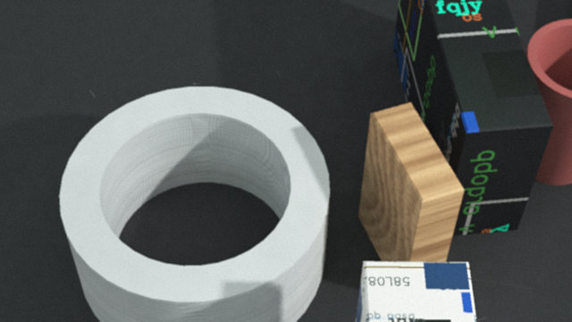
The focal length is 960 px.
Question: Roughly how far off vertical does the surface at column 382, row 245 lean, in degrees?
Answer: 0

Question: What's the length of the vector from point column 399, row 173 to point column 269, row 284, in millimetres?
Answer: 64

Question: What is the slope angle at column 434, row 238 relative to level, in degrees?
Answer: 90

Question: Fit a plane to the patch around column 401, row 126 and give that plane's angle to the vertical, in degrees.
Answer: 90

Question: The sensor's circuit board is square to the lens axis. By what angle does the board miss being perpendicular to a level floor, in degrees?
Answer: 51

